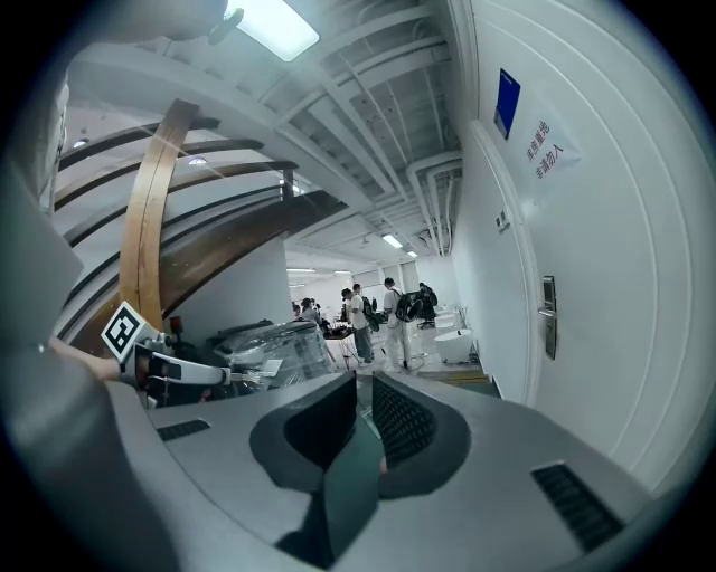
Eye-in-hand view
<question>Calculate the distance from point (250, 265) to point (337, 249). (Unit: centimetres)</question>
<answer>229 centimetres</answer>
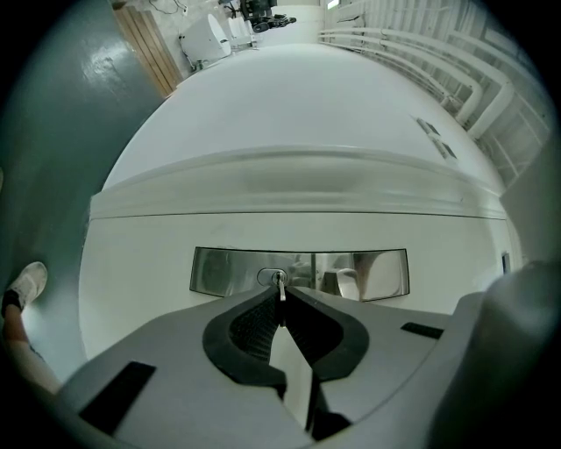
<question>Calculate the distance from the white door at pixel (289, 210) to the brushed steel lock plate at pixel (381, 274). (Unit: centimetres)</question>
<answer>16 centimetres</answer>
